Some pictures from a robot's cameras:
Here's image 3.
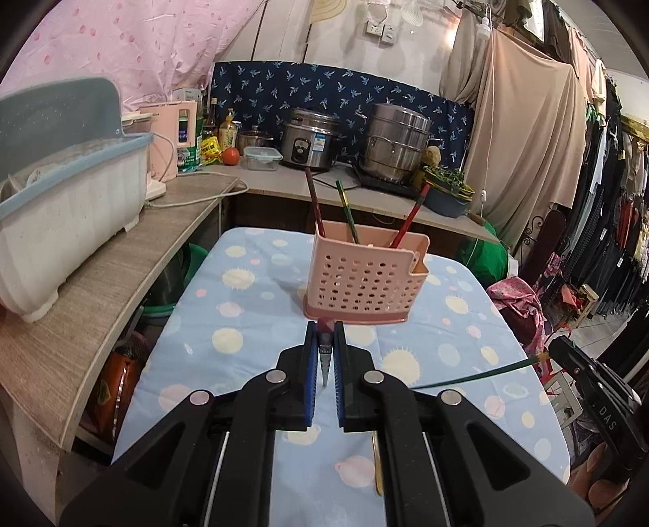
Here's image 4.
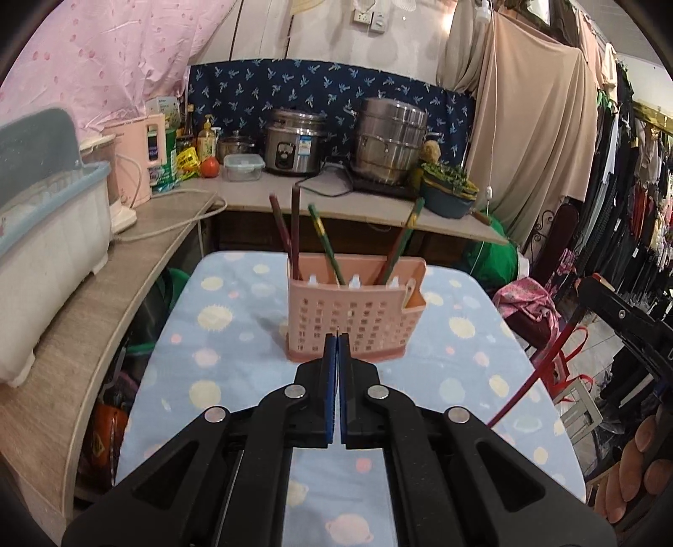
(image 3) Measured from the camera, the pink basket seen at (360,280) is 355 millimetres away.
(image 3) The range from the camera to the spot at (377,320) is 407 millimetres.
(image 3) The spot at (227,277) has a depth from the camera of 437 millimetres.
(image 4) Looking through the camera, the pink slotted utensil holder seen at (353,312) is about 305 millimetres away.
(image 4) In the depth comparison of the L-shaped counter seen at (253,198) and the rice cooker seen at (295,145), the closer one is the L-shaped counter.
